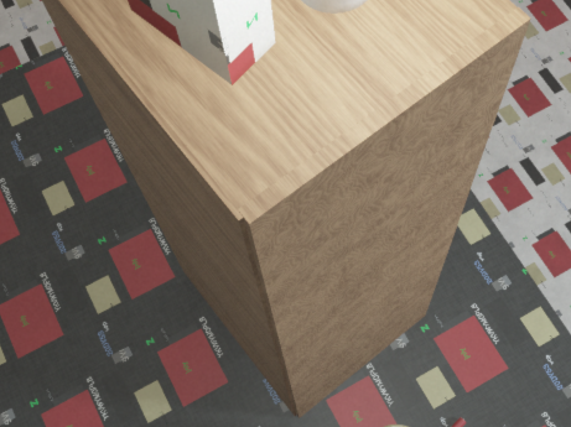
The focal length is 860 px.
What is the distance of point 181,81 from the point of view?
0.532 meters

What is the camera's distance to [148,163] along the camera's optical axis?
728 millimetres

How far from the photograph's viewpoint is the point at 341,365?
3.479 feet

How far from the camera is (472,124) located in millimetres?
632

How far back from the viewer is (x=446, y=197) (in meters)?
0.753

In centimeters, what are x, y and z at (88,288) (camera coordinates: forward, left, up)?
(124.4, 28.0, -10.7)

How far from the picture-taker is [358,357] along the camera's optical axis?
3.597 ft

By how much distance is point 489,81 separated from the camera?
0.579 metres

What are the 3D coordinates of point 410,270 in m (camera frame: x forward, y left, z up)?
(0.894, -0.131, -0.060)

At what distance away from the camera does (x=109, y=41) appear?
0.545m

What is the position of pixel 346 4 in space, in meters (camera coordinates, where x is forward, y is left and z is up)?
(0.534, -0.038, 0.132)

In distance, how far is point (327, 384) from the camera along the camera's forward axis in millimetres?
1099
